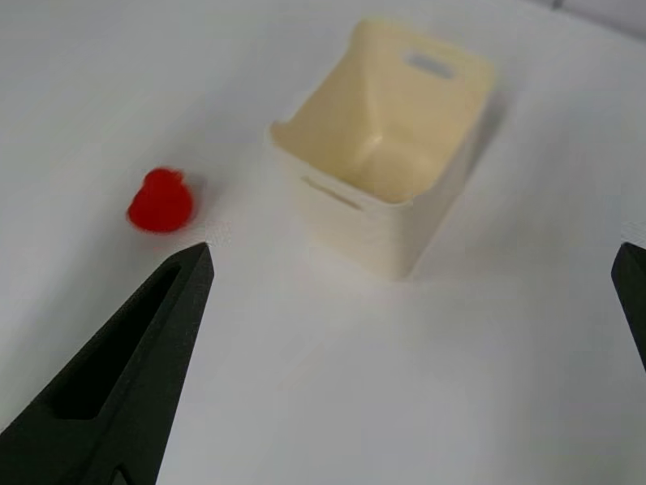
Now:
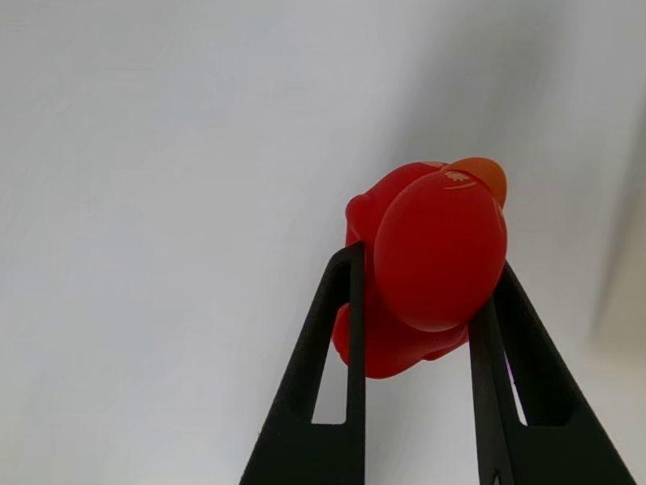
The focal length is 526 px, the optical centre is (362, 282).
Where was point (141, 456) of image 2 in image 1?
out of view
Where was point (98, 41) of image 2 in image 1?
[53, 11]
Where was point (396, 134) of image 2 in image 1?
[226, 100]
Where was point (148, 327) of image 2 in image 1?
[13, 183]
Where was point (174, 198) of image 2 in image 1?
[64, 111]
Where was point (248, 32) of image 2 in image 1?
[154, 25]
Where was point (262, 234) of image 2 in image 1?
[114, 142]
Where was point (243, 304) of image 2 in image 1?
[83, 180]
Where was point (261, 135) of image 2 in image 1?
[138, 84]
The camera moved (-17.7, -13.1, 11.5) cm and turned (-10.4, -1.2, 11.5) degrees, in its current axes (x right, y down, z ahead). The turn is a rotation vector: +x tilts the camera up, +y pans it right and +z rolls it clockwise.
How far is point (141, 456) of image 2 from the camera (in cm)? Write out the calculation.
In image 1: out of view, so can't triangulate
Depth by eye ≈ 30.0 cm
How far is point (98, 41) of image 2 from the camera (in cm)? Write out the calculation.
In image 1: (53, 11)
Lens distortion: small
With the camera's turn undone = (53, 11) rotated by (10.4, 1.2, -11.5) degrees = (-27, -41)
Shift in x = -27 − 98 = -125 px
Pixels from centre = -27 − 362 = -389 px
Depth = (focal length × move right − pixels from centre × move ahead) / shift = (526 × (-17.7) − (-389) × 11.5) / (-125) = (-9310.2 − (-4473.5)) / (-125) = -4836.7 / (-125) = 38.7 cm
